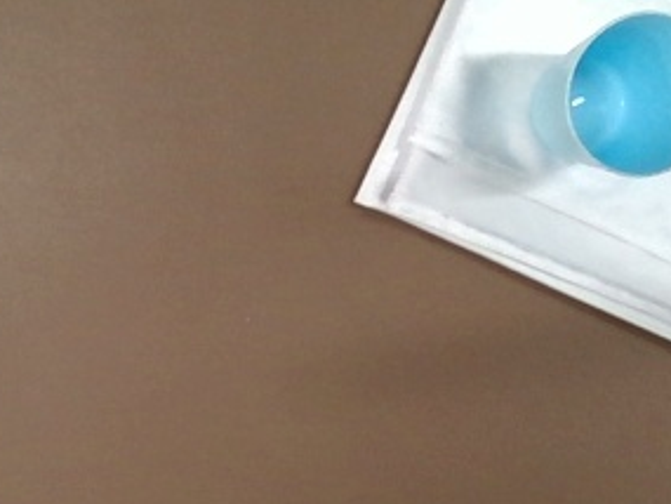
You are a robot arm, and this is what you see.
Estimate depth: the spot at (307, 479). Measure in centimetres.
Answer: 54 centimetres
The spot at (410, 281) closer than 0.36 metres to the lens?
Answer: No
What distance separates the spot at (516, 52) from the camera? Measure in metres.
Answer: 0.53 metres
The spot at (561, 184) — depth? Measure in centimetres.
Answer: 53 centimetres
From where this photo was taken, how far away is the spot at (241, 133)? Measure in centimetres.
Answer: 52 centimetres
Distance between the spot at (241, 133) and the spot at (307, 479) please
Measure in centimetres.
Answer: 21 centimetres
